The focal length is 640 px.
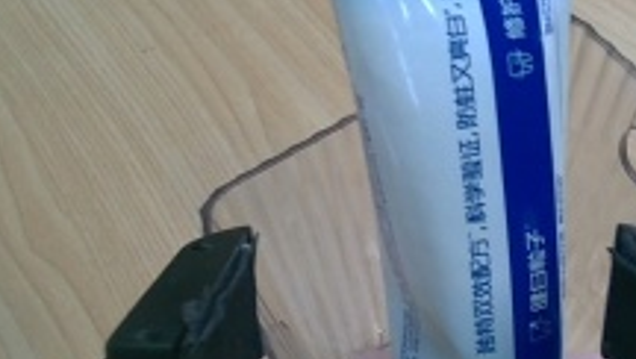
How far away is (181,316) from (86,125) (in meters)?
0.246

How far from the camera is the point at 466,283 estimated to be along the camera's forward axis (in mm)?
113

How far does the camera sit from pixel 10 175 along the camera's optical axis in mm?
290

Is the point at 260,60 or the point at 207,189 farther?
the point at 260,60

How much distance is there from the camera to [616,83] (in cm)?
13.0

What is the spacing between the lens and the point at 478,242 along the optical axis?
11.1 cm

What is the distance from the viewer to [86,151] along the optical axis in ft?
0.959

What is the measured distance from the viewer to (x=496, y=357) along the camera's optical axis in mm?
114

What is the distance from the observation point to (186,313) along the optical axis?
3.01 inches

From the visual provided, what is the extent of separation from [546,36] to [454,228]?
3.6 centimetres

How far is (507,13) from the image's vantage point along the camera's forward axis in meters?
0.107

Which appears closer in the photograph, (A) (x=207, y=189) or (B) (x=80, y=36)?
(A) (x=207, y=189)

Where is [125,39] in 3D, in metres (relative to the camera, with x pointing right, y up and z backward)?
(-0.094, 0.069, -0.334)

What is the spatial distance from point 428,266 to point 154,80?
22.7 centimetres

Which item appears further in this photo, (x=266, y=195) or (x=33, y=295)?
(x=33, y=295)

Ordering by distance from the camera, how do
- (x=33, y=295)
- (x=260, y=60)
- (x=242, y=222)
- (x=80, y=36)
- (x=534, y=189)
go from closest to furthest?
1. (x=534, y=189)
2. (x=242, y=222)
3. (x=33, y=295)
4. (x=260, y=60)
5. (x=80, y=36)

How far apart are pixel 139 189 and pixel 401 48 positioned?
188 millimetres

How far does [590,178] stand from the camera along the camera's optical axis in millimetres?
151

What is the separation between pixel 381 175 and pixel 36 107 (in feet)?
0.793

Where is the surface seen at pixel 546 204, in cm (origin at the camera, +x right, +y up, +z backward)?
(4.1, -0.4, -11.0)

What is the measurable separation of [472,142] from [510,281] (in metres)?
0.026

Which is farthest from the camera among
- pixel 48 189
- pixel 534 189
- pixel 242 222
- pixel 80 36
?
pixel 80 36

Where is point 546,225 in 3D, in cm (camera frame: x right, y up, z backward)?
(4.1, -0.8, -11.1)
